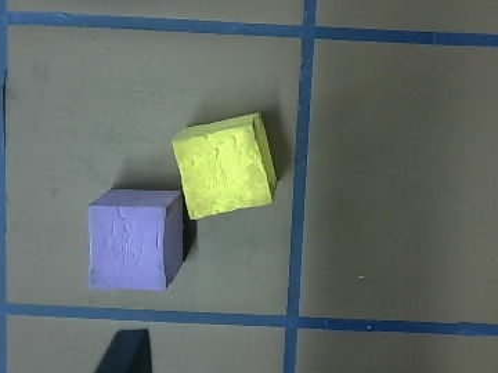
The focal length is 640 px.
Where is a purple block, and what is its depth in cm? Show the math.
Location: (136, 227)
Edges: (134, 287), (136, 191)
Span in the image = sqrt((136 - 134)**2 + (287 - 191)**2) = 96 px
True span ~ 7.2 cm
Distance from the camera = focal length * true span / span in the image = 640 * 7.2 / 96 = 48.0 cm
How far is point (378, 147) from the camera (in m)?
0.512
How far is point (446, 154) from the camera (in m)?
0.512
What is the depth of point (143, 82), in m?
0.506
